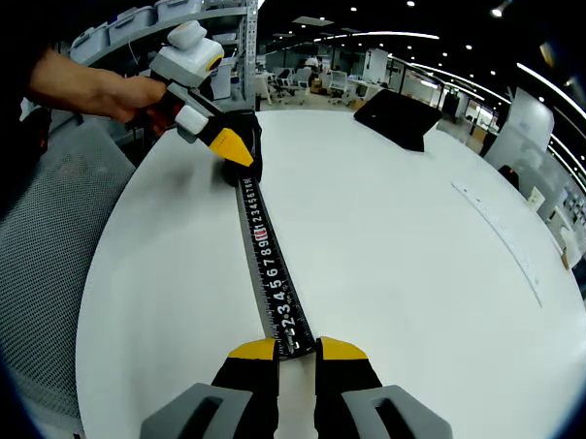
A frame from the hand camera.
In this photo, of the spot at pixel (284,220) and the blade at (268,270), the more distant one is the spot at pixel (284,220).
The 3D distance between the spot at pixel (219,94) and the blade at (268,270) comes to 1.208 m.
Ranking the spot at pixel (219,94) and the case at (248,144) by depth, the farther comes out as the spot at pixel (219,94).
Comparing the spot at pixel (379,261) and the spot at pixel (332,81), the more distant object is the spot at pixel (332,81).
